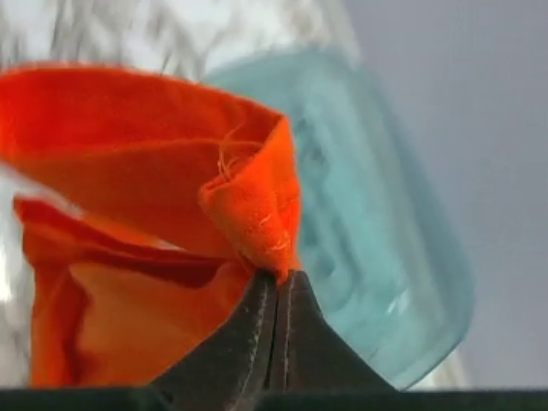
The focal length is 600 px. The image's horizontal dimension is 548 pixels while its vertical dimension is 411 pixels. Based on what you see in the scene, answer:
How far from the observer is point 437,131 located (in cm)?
69.6

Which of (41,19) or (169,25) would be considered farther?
(169,25)

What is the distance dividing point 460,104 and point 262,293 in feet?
1.933

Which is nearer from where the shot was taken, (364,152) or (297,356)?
(297,356)

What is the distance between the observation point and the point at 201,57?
67.2 centimetres

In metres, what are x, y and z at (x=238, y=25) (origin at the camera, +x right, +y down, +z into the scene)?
(-0.042, -0.213, 0.708)

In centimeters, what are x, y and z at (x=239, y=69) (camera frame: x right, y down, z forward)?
(-3.4, -13.8, 60.6)

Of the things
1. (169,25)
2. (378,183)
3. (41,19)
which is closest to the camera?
(41,19)

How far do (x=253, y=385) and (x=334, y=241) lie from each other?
0.607 meters

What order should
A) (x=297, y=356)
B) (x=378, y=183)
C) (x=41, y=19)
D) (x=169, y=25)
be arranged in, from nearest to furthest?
1. (x=297, y=356)
2. (x=41, y=19)
3. (x=169, y=25)
4. (x=378, y=183)

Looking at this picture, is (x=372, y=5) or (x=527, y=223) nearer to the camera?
(x=527, y=223)

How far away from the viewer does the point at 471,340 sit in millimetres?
713

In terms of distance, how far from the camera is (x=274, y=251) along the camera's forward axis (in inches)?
5.48

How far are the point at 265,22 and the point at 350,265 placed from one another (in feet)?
1.021

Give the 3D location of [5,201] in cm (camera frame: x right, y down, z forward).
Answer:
(-23.6, -0.3, 53.8)

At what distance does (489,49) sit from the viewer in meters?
0.616

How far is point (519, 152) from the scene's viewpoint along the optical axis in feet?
1.997

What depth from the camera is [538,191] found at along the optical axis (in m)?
0.600

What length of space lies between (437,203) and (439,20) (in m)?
0.207

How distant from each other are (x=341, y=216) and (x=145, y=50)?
0.934 ft

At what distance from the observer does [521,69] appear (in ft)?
1.934

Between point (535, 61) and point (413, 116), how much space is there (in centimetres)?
17.6

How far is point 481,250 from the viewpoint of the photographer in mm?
674
